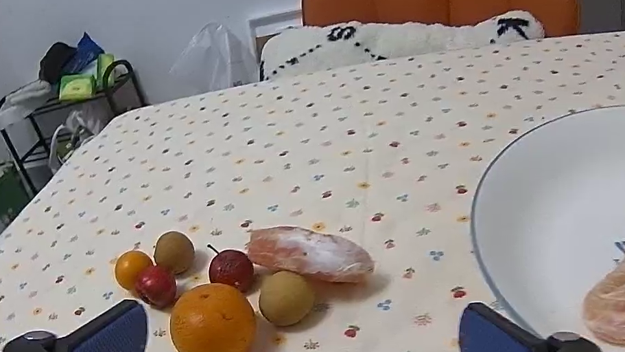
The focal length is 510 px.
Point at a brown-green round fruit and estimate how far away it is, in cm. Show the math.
Location: (285, 301)
Edges: (265, 317), (304, 278)
Size in the image = sqrt((304 - 265)**2 + (317 - 278)**2) = 55 px
True size ~ 2.7 cm
Depth = focal length * true size / size in the image = 510 * 2.7 / 55 = 25.0 cm
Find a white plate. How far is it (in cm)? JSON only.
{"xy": [560, 199], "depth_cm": 25.7}
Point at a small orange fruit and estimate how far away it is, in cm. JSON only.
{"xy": [213, 323], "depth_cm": 22.3}
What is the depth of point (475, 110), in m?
0.390
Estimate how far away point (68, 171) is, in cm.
49.0
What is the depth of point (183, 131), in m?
0.496
